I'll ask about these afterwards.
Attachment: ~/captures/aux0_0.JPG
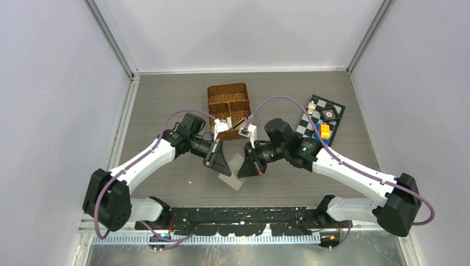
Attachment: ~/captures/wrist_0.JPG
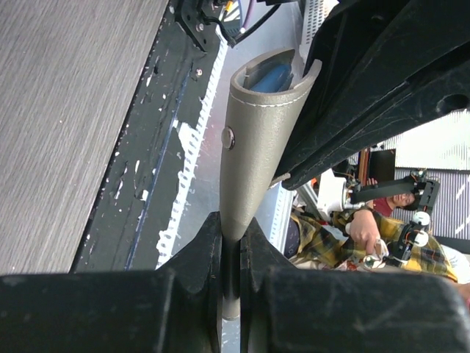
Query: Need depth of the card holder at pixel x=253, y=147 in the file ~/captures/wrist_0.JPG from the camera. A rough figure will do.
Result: It's roughly 9 centimeters from the lens.
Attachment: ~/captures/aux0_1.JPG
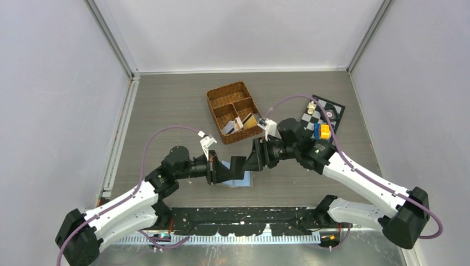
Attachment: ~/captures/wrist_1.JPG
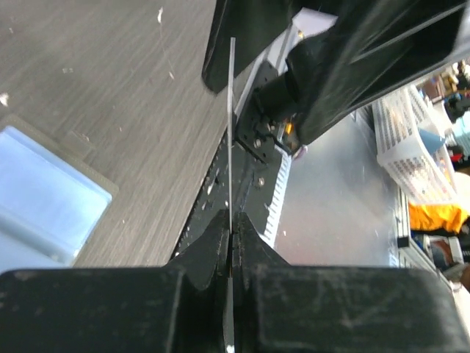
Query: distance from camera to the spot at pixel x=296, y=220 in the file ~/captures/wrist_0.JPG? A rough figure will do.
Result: It's roughly 99 centimeters from the lens.
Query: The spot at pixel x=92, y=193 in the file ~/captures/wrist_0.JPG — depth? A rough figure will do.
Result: 29 centimeters, roughly.
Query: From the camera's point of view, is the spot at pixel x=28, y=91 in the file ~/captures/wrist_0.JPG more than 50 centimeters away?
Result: no
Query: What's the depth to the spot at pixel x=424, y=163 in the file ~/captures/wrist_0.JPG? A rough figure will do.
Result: 380 centimeters.
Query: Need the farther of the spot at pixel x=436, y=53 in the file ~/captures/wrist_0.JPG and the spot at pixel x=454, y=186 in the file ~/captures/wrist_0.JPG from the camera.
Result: The spot at pixel x=454, y=186 in the file ~/captures/wrist_0.JPG, by depth.
